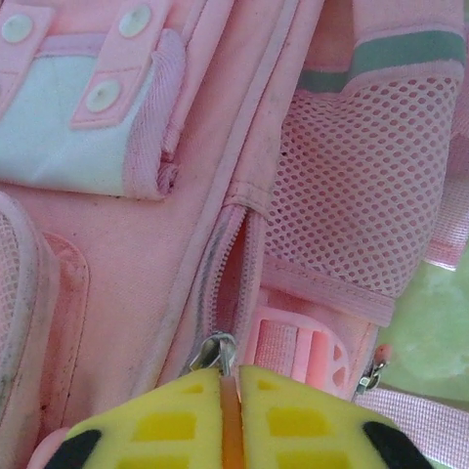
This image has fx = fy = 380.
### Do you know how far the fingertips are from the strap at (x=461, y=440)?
Something like 6 in.

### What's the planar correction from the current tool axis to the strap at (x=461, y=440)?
It's 4 in to the right and 3 in down.

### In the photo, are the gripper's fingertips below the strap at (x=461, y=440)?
No.

